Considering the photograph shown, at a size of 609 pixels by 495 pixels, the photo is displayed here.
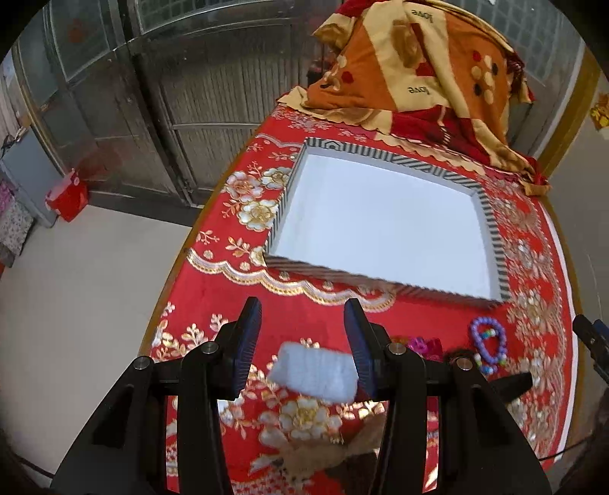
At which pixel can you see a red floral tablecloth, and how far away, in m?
(213, 289), 0.262 m

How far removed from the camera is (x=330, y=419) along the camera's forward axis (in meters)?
0.194

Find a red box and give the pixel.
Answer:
(69, 196)

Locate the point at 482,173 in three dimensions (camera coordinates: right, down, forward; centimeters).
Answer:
(41.3, -17.2, 39.8)

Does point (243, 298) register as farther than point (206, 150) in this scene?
No

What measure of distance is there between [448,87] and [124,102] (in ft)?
4.018

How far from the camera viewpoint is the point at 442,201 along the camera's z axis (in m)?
0.338

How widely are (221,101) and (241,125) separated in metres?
0.139

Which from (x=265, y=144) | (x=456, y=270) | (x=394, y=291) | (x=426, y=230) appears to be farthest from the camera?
(x=265, y=144)

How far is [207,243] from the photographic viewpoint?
284 mm

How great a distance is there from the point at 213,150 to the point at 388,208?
0.959m

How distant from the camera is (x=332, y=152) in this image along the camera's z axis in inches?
14.61

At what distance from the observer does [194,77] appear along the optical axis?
655 millimetres

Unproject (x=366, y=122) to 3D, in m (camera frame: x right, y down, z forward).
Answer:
(0.138, -0.269, 0.435)

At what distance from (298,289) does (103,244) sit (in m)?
1.737

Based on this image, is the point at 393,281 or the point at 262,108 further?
the point at 262,108

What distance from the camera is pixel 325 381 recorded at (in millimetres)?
185

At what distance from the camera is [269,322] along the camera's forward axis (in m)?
0.247

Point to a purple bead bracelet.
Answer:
[489,343]

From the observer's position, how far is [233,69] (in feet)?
2.043
